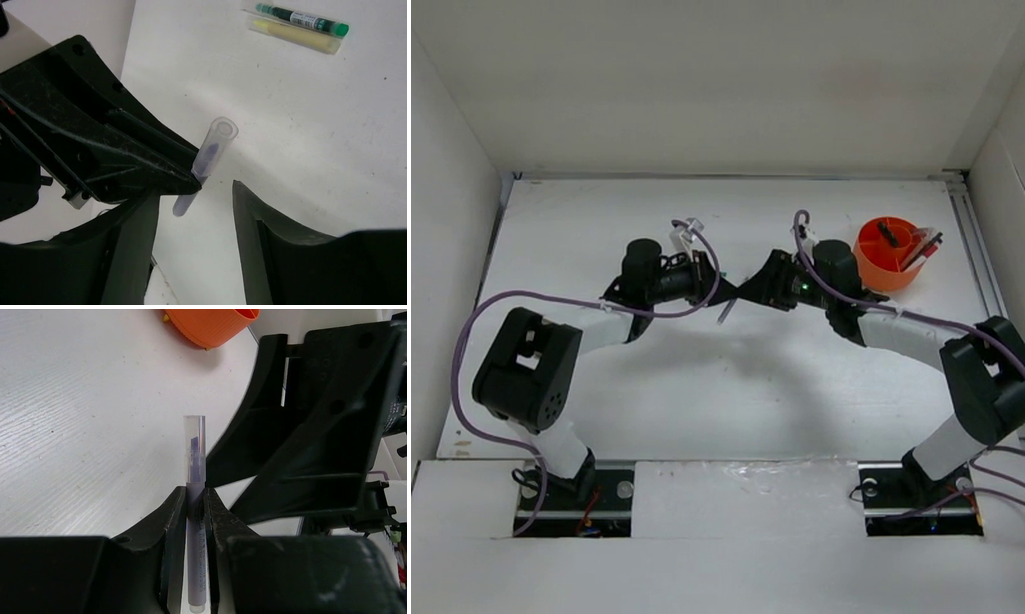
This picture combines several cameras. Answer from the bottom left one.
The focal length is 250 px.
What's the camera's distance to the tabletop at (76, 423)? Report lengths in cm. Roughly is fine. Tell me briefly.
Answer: 24 cm or so.
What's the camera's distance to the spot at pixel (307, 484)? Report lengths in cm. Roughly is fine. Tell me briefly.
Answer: 14 cm or so.
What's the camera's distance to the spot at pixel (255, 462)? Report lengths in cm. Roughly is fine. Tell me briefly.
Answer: 19 cm or so.
